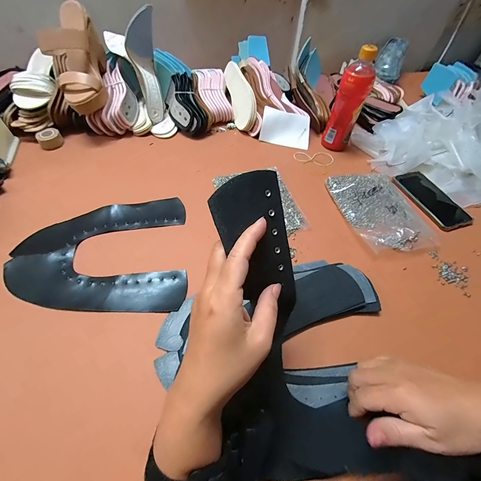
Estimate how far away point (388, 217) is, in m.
0.494
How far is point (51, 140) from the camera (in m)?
0.593
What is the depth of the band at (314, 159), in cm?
62.2
